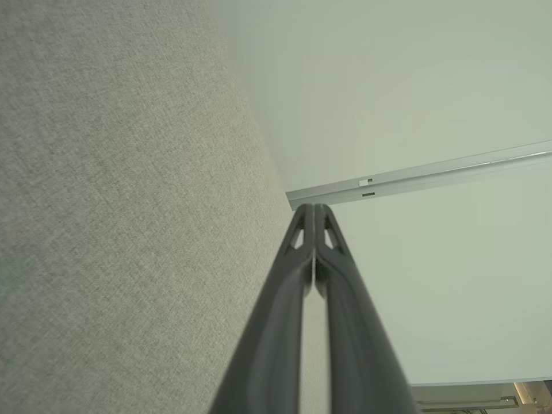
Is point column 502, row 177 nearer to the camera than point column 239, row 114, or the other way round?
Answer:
It's point column 239, row 114.
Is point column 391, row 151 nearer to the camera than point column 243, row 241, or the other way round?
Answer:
It's point column 243, row 241.
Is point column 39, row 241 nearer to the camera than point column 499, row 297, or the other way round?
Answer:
It's point column 39, row 241.
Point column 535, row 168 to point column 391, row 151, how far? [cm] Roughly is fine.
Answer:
35 cm or so.
